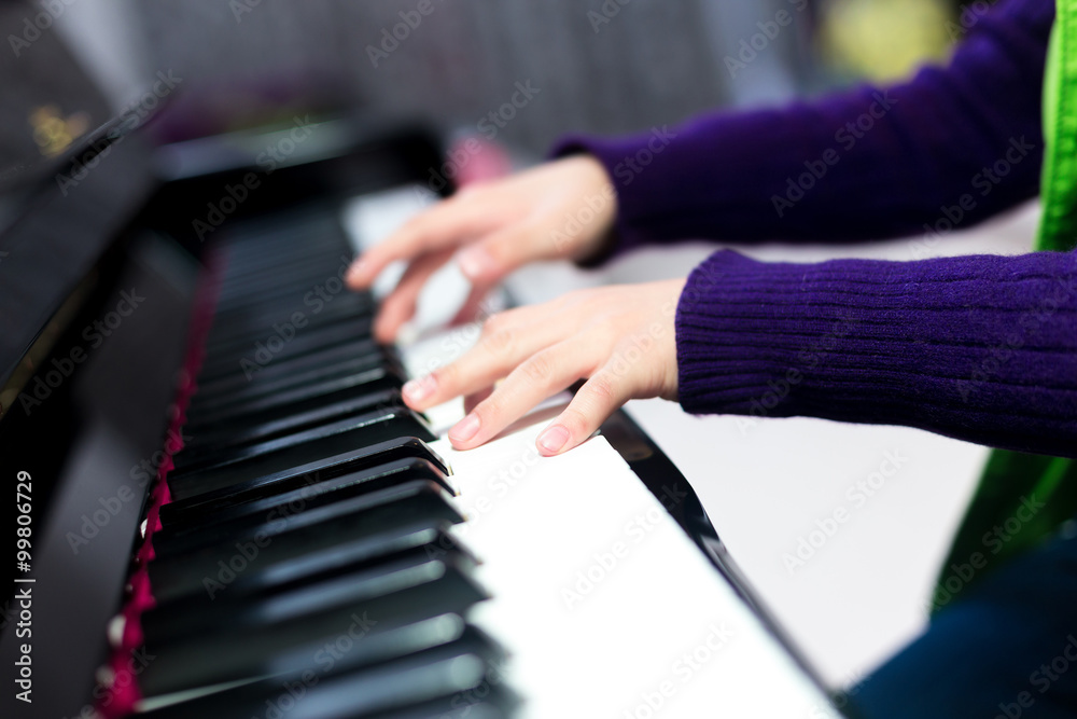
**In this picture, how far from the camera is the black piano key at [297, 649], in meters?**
0.268 m, roughly.

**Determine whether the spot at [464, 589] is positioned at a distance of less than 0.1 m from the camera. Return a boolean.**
False

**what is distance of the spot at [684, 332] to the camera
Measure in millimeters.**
It's about 344 mm away.

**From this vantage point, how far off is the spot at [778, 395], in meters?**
It's about 0.335 m away.

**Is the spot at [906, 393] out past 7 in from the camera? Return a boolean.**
True

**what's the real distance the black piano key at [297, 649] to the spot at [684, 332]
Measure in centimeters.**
It comes to 15.8 cm.

